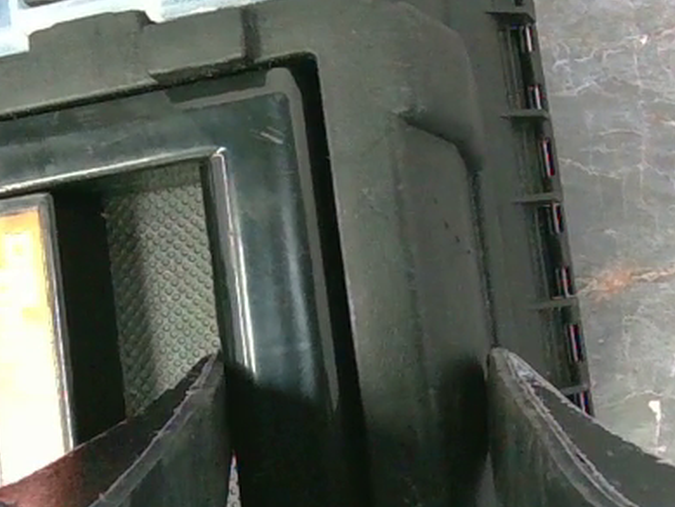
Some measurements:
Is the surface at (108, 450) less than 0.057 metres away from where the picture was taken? no
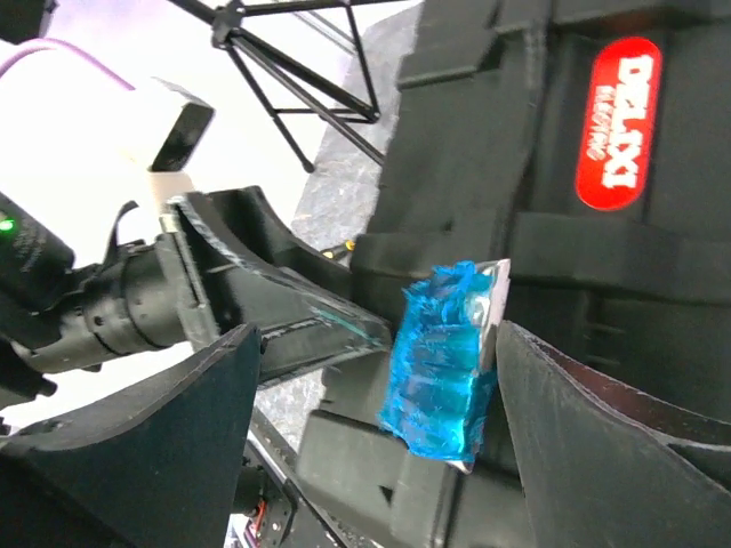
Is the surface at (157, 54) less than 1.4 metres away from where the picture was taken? yes
